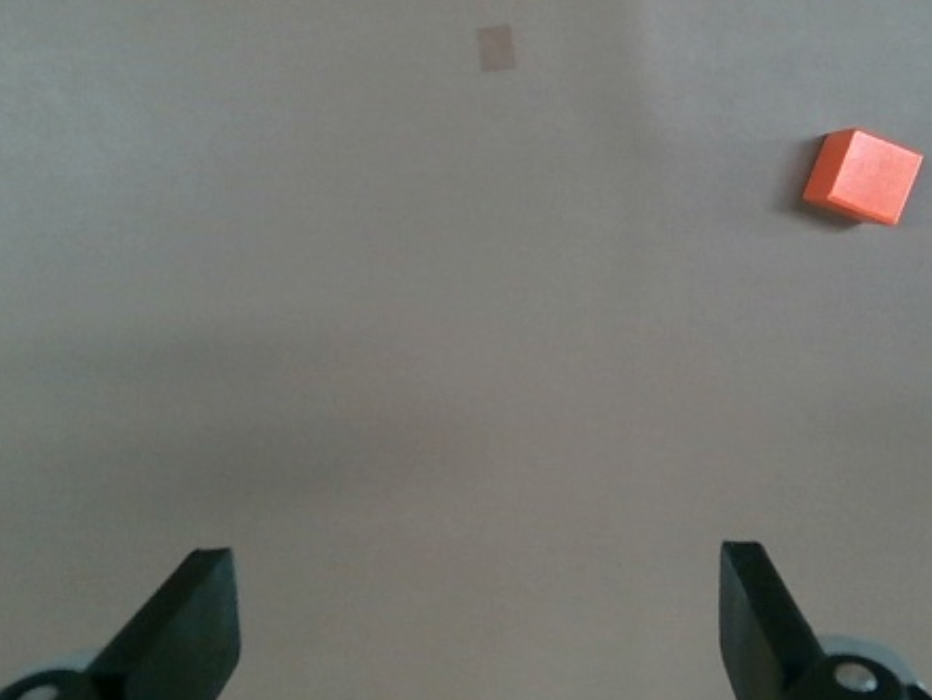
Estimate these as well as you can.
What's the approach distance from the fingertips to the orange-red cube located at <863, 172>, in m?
0.365 meters

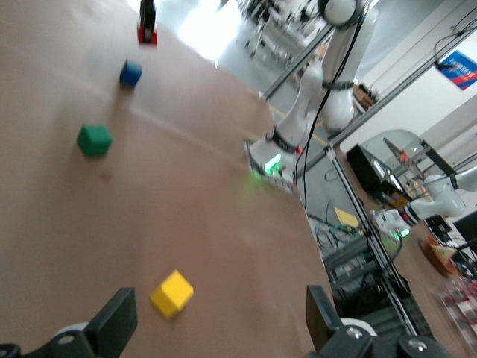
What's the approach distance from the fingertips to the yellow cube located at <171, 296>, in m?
0.341 meters

